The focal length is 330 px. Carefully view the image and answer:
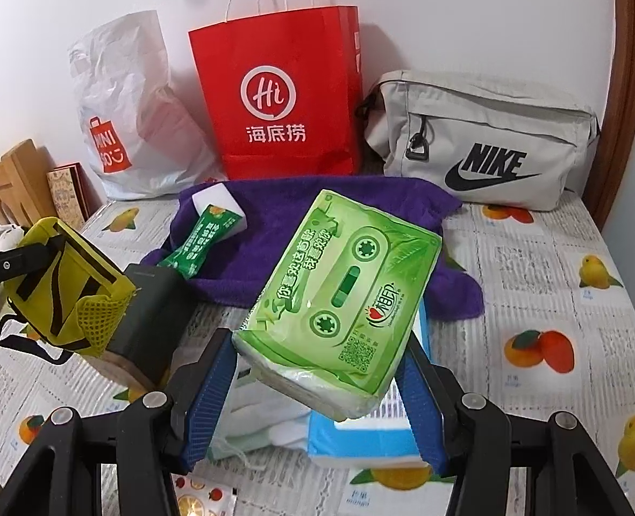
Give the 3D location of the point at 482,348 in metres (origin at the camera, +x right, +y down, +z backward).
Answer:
(0.160, 0.088, -0.287)

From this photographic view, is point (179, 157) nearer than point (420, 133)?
No

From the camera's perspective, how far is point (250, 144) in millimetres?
498

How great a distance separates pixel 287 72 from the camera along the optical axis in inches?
15.84

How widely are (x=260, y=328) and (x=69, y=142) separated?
96.0 centimetres

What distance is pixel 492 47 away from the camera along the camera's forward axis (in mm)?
407

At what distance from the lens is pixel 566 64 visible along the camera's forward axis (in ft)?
1.24

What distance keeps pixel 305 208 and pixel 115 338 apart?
0.31 metres

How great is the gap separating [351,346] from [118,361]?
0.24m

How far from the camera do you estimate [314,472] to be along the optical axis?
0.729 feet

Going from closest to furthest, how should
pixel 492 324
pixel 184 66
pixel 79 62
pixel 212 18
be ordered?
pixel 492 324
pixel 79 62
pixel 212 18
pixel 184 66

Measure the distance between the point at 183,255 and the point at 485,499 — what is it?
1.282ft

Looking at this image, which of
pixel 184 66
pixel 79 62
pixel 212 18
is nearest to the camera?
pixel 79 62

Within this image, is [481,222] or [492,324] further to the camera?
[481,222]

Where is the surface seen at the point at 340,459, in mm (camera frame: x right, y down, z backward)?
(15, 134, -191)

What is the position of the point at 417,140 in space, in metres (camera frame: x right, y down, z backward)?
(0.139, -0.163, -0.426)

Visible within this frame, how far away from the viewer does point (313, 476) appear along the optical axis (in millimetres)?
220

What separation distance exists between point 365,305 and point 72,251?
20.4 cm

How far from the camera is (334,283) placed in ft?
0.37

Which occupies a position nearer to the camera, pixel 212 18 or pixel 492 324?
pixel 492 324

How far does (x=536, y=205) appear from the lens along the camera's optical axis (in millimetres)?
420

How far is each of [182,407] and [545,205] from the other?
0.53m

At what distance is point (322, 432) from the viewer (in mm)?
198
